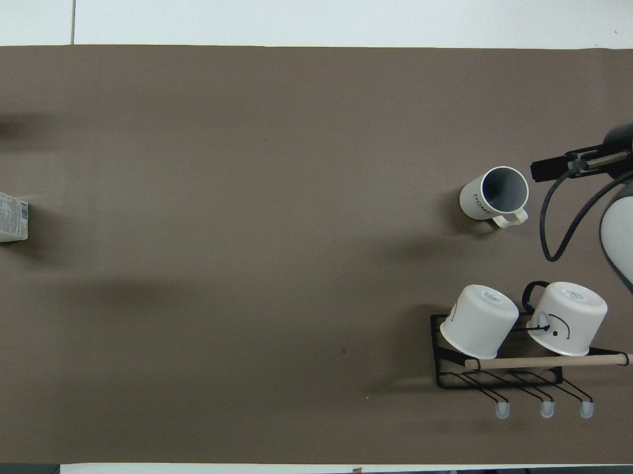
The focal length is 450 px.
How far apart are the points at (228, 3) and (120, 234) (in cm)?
51.2
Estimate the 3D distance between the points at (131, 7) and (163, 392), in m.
0.76
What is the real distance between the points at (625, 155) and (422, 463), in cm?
60.5
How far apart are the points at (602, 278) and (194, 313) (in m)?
0.77
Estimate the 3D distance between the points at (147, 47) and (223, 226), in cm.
39.0
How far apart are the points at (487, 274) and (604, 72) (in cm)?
46.6
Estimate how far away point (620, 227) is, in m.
0.37
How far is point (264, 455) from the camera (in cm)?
81.3
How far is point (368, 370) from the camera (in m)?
0.83
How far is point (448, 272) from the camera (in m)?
0.85
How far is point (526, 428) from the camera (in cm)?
81.5
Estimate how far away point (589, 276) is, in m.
0.84
